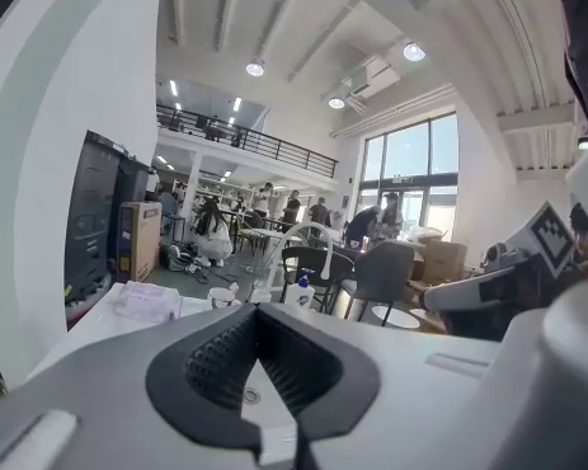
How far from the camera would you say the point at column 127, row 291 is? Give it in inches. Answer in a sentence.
The camera is separated from the point at column 127, row 291 by 14.4 in.
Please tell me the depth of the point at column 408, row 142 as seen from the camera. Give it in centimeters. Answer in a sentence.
The range from the camera to the point at column 408, row 142 is 534.6 cm.
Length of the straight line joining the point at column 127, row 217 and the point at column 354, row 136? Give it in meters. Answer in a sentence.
A string stretched from the point at column 127, row 217 to the point at column 354, row 136 would measure 7.745 m.
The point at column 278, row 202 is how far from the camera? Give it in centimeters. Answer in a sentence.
The distance between the lens and the point at column 278, row 202 is 682.1 cm.
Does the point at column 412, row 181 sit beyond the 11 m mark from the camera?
No.
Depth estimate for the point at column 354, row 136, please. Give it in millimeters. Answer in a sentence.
The point at column 354, row 136 appears at a camera distance of 6830 mm.
